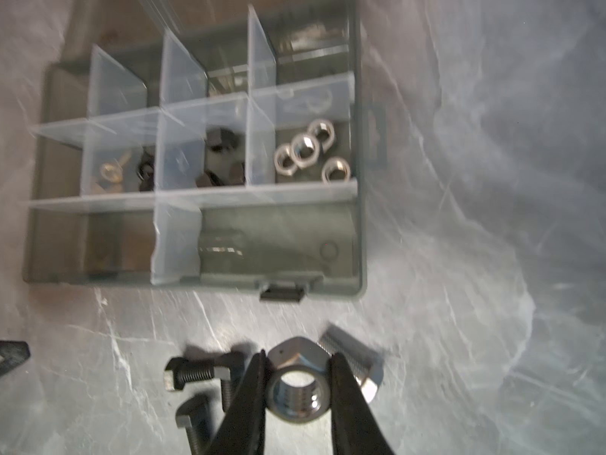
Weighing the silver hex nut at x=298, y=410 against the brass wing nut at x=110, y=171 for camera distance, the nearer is the silver hex nut.
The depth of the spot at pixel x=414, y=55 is 208 mm.
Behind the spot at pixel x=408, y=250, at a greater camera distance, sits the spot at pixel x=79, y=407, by 61 mm.
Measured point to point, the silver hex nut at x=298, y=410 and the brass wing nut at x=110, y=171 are 245 mm apart.
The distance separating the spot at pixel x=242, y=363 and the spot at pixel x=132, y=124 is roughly 211 mm.
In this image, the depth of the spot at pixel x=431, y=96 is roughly 203 mm.
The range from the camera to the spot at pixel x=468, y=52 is 199 mm.
